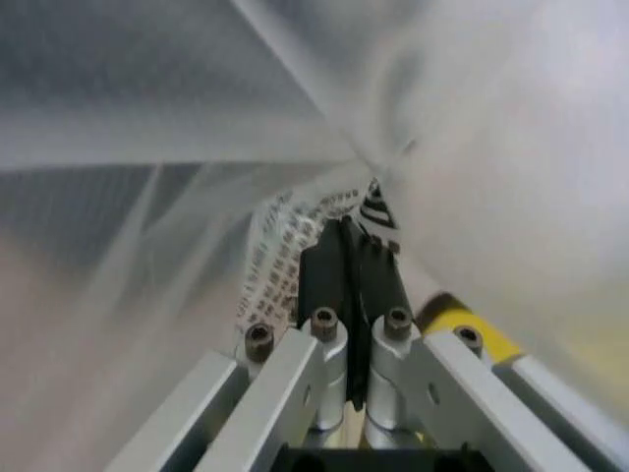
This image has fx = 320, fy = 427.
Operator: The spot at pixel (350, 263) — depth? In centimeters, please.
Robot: 11.7cm.
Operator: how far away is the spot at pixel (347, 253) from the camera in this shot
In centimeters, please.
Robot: 12.3cm.
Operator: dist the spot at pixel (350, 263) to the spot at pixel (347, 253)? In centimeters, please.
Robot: 0.6cm.
